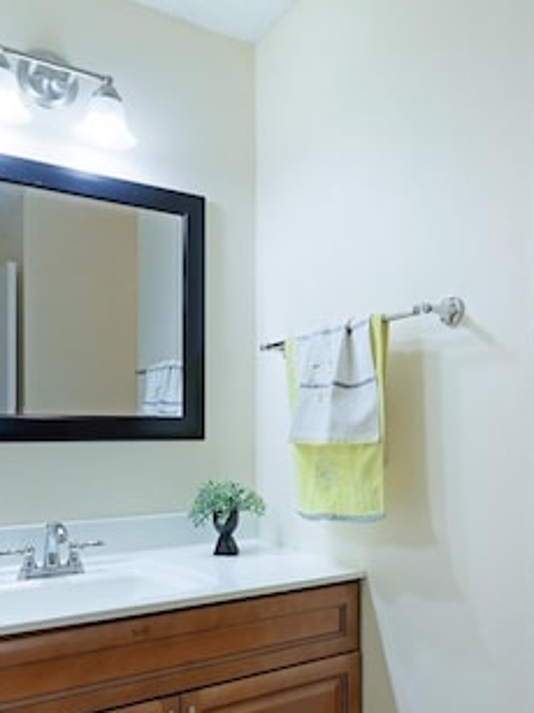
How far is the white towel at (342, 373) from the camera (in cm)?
162.7
